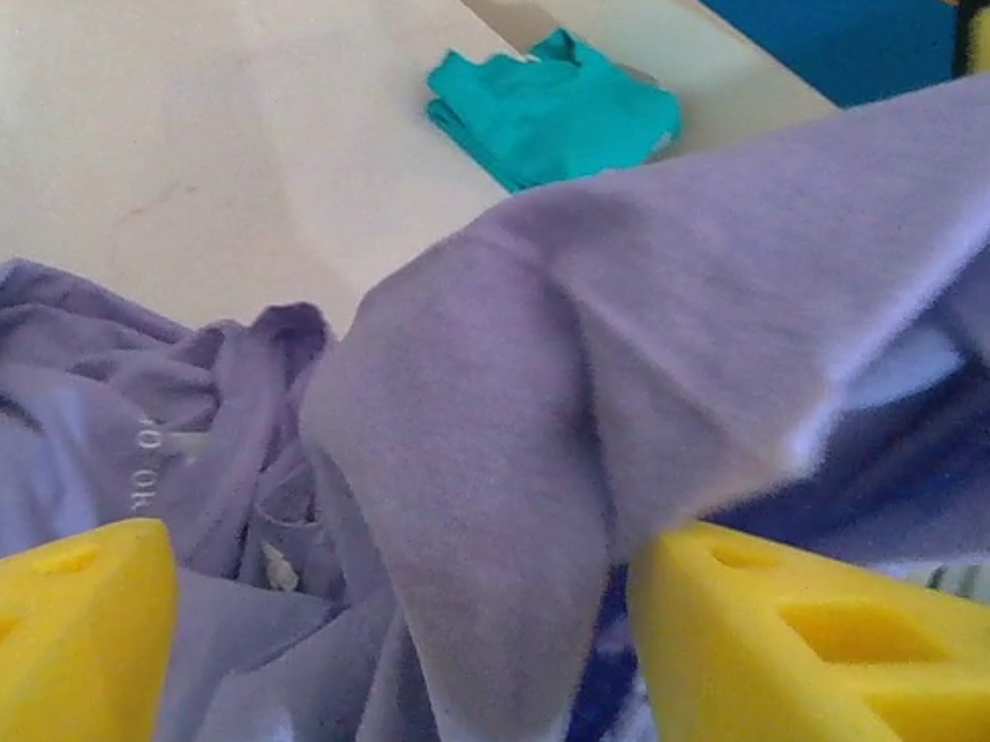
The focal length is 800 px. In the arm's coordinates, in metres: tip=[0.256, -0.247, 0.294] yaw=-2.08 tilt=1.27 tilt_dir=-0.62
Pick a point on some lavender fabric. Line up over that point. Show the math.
Lavender fabric: at (775, 334)
Spot straight below the gripper: (399, 562)
Offset right in the image ≈ 0.028 m
Offset up in the image ≈ 0.011 m
Image right, in the arm's axes = (cos(yaw), sin(yaw)) = (cos(-2.08), sin(-2.08)) = (-0.487, -0.873)
Image up, in the arm's axes = (-sin(yaw), cos(yaw)) = (0.873, -0.487)
Move = offset right · image right + offset up · image up = 0.028 · (-0.487, -0.873) + 0.011 · (0.873, -0.487) = (-0.004, -0.030) m
New position = tip + move = (0.256, -0.247) + (-0.004, -0.030) = (0.252, -0.277) m
Length of the move = √((-0.004)² + (-0.030)²) = 0.030 m
Already lined up (within 0.02 m)? 0.030 ≥ 0.02, so no
